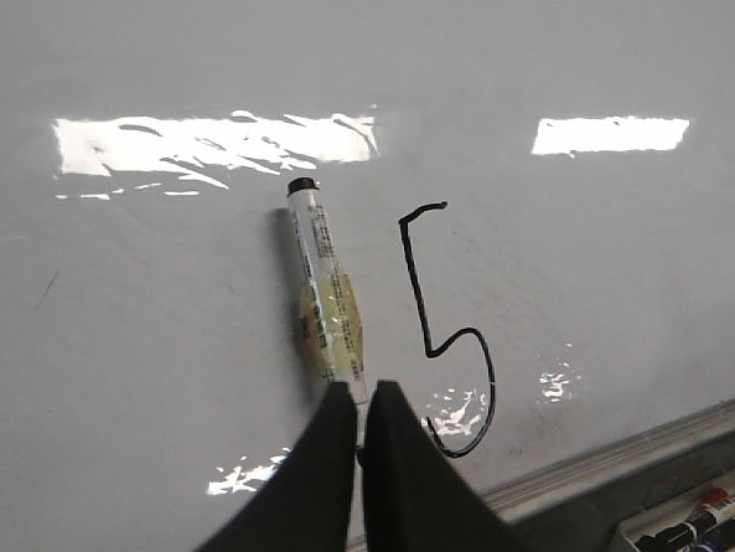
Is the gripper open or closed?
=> Nearly closed, with a narrow gap
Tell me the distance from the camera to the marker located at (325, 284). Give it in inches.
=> 10.4
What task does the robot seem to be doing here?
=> It seems to be writing on a whiteboard with a marker.
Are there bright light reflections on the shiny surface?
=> Yes, there are
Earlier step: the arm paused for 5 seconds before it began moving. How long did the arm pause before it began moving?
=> 5 seconds
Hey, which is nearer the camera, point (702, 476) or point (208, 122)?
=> point (208, 122)
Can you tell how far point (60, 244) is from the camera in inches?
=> 9.3
